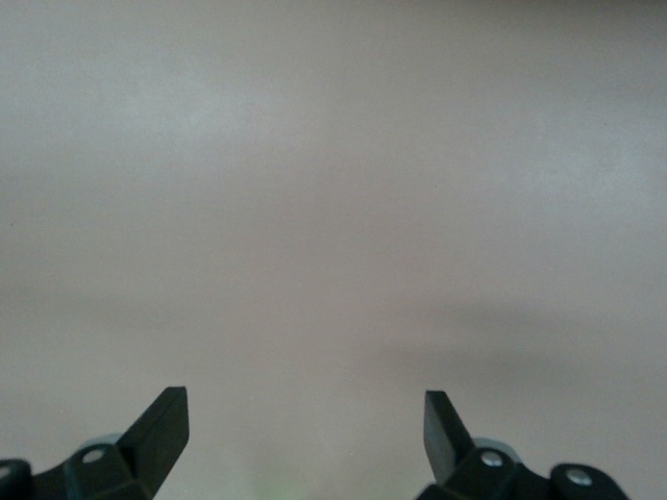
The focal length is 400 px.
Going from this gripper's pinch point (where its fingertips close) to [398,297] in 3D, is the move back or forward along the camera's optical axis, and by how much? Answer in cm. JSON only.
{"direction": "forward", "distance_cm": 43.1}

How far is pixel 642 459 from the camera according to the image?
0.626 m

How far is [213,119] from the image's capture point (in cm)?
55.9

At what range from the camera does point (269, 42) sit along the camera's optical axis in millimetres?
539

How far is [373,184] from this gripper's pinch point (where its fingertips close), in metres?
0.437

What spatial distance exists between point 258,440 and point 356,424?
159 millimetres

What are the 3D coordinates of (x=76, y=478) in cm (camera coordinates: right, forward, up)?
(-6.3, 9.7, -5.5)

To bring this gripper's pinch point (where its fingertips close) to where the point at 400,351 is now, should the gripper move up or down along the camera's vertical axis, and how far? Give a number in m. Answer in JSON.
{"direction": "down", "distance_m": 0.091}

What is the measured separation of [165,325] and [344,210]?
1.059ft

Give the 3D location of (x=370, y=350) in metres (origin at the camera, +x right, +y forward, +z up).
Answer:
(0.052, 0.609, -0.149)

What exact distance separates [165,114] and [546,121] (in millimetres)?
527

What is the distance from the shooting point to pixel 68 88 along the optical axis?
55.6 centimetres

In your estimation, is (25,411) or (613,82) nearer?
(613,82)

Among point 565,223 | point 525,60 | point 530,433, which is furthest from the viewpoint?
point 530,433

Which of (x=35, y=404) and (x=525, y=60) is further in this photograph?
(x=35, y=404)

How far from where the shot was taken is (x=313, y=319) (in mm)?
603

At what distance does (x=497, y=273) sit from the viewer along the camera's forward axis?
0.585 m

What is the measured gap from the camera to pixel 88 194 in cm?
58.0

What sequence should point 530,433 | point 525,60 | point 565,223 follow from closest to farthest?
1. point 525,60
2. point 565,223
3. point 530,433

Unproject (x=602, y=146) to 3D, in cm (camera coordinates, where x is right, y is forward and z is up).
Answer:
(36.9, 55.2, 14.6)

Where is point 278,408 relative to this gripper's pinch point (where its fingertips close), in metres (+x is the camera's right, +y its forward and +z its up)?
(-0.079, 0.466, -0.187)

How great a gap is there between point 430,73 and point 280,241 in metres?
0.310

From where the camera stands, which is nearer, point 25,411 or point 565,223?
point 565,223

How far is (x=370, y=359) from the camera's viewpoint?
612 mm

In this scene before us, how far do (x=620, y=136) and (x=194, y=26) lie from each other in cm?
60.0

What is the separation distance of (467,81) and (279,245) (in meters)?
0.343

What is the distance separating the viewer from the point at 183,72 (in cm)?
54.9
